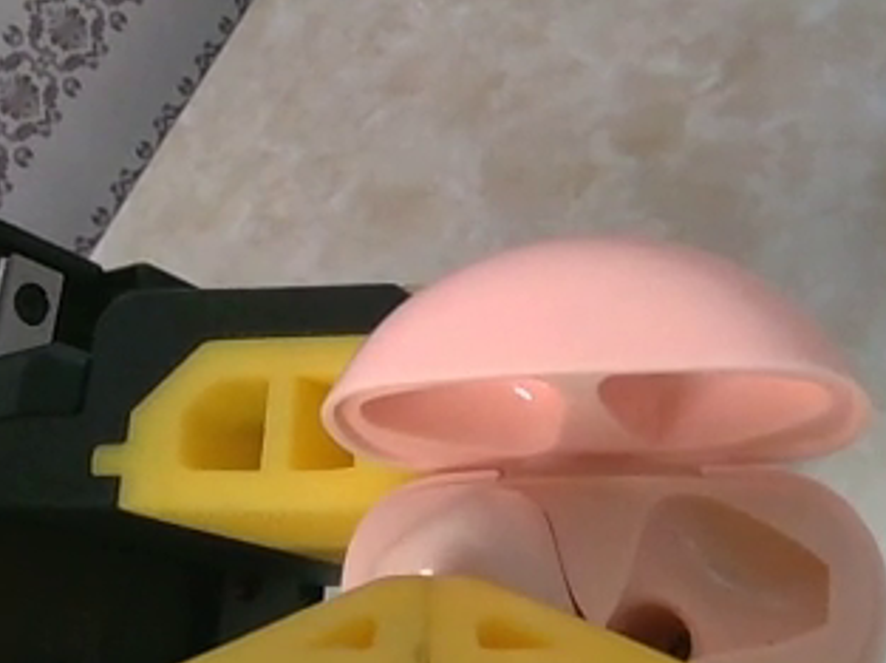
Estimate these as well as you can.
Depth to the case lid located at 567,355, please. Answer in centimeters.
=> 9.2
